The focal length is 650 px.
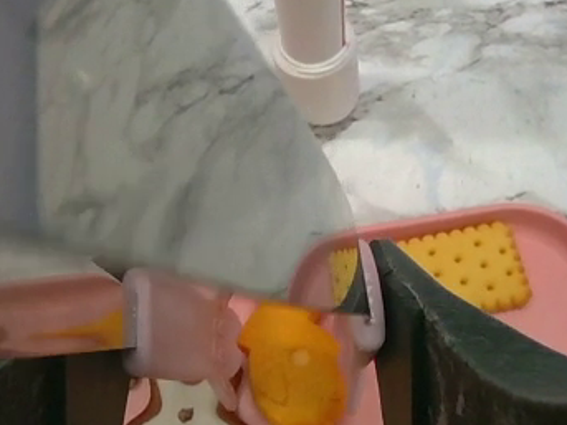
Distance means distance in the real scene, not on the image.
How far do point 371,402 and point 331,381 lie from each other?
0.062 feet

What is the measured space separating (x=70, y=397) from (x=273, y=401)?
6.05 inches

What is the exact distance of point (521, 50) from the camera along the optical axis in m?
0.292

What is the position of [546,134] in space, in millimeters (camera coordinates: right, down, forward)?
(112, -33, 274)

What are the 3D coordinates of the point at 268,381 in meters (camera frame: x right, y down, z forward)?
(-0.005, 0.060, 0.236)

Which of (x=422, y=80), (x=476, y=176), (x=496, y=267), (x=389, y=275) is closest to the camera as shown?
(x=389, y=275)

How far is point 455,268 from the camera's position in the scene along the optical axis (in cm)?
24.6

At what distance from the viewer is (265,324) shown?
247mm

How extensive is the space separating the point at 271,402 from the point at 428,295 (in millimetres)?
142

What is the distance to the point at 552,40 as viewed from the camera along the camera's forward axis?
291 millimetres

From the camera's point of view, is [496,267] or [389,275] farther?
[496,267]

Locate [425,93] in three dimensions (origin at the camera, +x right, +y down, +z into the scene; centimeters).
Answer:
(6.4, -5.4, 29.0)

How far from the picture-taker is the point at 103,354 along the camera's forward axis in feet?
0.319

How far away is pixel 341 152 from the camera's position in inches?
11.18

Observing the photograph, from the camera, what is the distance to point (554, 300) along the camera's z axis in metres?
0.244

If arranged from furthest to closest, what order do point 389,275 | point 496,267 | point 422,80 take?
point 422,80 → point 496,267 → point 389,275

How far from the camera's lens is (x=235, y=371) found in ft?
0.812

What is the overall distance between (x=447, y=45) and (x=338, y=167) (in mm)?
80

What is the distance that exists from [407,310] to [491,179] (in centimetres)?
18.4

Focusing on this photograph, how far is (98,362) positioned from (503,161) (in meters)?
0.217

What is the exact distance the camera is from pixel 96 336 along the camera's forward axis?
0.305 feet
